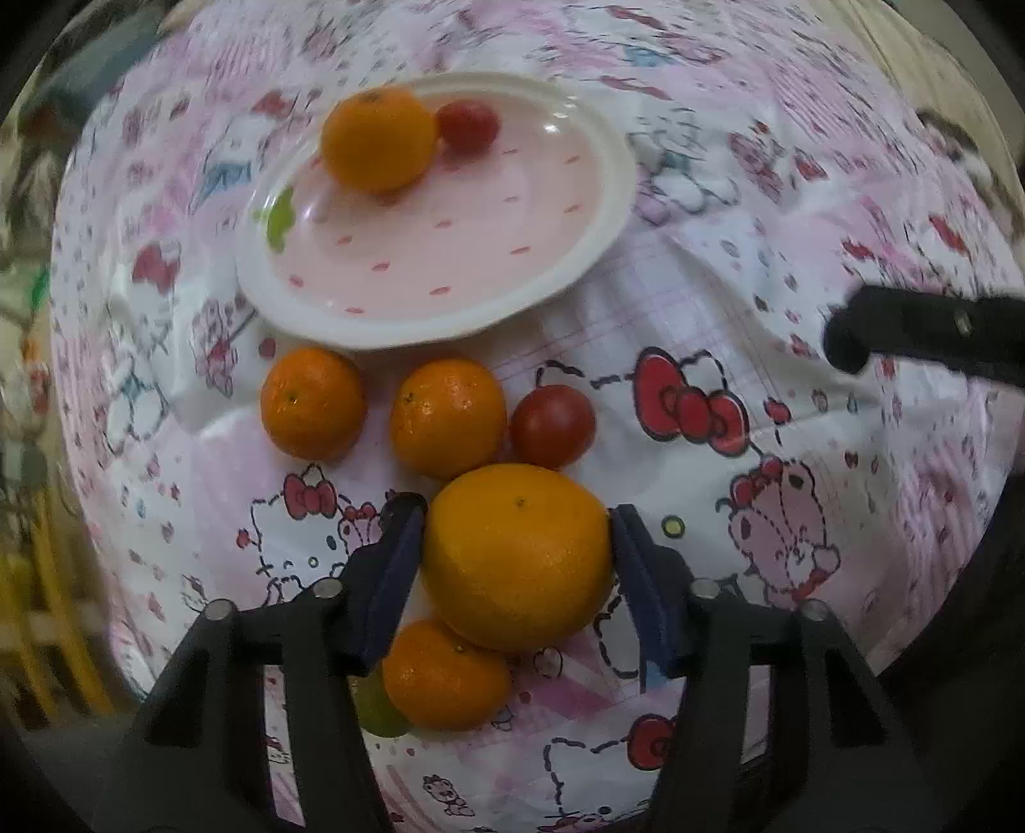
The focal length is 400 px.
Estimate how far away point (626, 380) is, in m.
0.153
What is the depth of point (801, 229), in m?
0.173
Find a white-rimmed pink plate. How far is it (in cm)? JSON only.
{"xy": [496, 232], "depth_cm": 17.2}
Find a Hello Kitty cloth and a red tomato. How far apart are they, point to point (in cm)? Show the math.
Hello Kitty cloth: at (792, 183), depth ≈ 18.1 cm
Red tomato: at (553, 423), depth ≈ 13.4 cm
Gap in the image plane ≈ 23.1 cm
Depth gap = 18.1 - 13.4 = 4.7 cm
Straight-line distance = √(gap in the image plane² + depth gap²) = √(23.1² + 4.7²) = 23.6 cm
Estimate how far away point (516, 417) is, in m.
0.137
